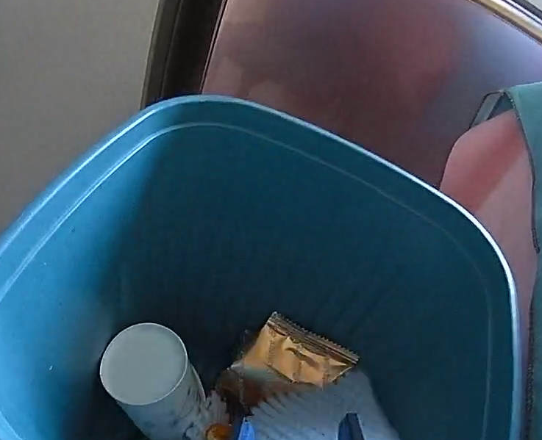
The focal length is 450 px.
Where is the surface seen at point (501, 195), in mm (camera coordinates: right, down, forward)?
(204, -30, 369)

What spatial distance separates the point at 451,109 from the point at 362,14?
16.9 cm

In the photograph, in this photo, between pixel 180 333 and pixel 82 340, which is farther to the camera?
pixel 180 333

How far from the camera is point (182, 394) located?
9.62 inches

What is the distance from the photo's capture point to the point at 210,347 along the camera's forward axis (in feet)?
1.01

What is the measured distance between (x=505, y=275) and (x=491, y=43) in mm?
406

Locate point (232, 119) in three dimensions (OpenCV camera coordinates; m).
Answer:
(-0.019, -0.050, 0.219)

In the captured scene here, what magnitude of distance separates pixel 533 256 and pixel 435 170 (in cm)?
38.8

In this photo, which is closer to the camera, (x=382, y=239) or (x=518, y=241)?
(x=382, y=239)

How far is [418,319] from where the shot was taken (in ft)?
0.78

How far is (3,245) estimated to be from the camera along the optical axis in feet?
0.42

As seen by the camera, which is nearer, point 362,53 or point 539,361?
point 539,361

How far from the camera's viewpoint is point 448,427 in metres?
0.17

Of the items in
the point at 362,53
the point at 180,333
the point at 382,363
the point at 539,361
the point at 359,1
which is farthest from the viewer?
the point at 362,53

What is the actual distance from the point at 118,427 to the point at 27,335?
148 mm

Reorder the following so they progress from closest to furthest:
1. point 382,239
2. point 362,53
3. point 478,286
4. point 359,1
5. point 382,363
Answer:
point 478,286, point 382,239, point 382,363, point 359,1, point 362,53

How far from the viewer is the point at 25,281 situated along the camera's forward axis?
14.1cm

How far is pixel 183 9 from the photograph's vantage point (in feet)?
1.62

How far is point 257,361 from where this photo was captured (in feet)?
0.95

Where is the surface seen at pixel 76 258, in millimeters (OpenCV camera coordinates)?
(-81, 13, 176)

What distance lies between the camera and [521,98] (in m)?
0.38

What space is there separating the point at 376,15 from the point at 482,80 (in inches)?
6.15

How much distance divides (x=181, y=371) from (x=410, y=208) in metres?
0.15
